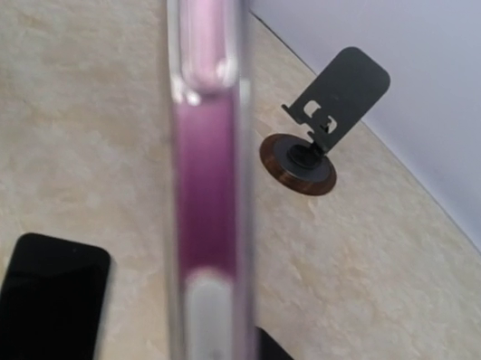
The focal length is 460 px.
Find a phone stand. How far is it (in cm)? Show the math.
Pixel: (350, 86)
Edge pixels: (285, 185), (361, 50)
Apparent span = √((361 − 285)² + (185 − 50)²) = 155 px
Real span ≈ 15.8 cm
Depth = focal length × real span ÷ apparent span = 460 × 15.8 ÷ 155 = 46.9 cm
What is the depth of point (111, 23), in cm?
59.2
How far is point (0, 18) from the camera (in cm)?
51.6
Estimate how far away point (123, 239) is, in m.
0.36
